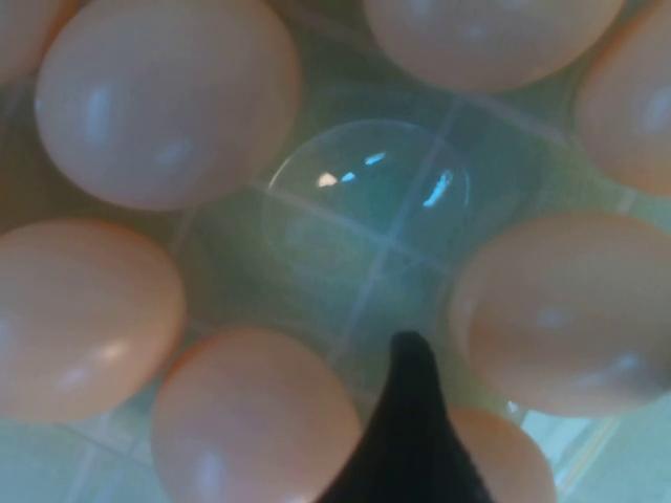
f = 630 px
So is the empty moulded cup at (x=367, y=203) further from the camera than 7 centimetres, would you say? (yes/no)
yes
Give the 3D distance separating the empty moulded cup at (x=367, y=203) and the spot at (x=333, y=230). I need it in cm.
Straight line: 1.1 centimetres.
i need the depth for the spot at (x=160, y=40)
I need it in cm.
Looks like 11.7 centimetres.
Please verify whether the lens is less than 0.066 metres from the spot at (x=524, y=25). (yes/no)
no
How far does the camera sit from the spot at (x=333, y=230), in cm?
About 16.2 centimetres from the camera.
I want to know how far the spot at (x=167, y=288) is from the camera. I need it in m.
Around 0.140 metres.
